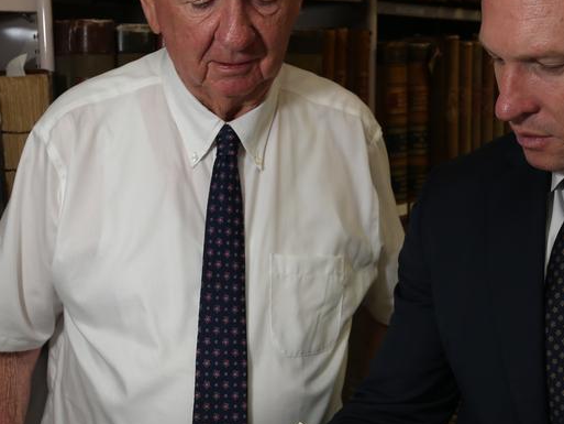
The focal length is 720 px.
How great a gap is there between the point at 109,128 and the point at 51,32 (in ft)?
1.23

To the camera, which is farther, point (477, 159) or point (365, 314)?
point (365, 314)

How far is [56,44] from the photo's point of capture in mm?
1461

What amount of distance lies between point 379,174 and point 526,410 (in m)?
0.51

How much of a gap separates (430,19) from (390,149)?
28.3 inches

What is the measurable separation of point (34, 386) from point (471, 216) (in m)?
1.04

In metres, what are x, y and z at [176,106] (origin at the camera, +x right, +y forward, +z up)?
(-0.17, 1.14, 0.17)

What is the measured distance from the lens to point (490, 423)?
0.97 metres

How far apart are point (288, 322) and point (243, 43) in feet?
1.41

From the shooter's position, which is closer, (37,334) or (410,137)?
(37,334)

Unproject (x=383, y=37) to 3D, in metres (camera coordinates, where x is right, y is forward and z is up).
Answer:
(0.34, 2.45, 0.59)

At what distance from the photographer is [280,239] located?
1.15 m

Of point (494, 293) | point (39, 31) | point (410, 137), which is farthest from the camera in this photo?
point (410, 137)

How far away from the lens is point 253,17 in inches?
40.9

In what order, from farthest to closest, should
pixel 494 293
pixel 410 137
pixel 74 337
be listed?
pixel 410 137, pixel 74 337, pixel 494 293

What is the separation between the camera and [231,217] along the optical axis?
3.65ft

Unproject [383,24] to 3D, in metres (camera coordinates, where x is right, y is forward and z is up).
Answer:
(0.35, 2.46, 0.64)

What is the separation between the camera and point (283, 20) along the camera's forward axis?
106 centimetres

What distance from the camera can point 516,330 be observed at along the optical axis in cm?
94

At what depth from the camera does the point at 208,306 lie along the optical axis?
1.09 metres

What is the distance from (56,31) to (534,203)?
996 millimetres

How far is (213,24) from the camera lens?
1.03m
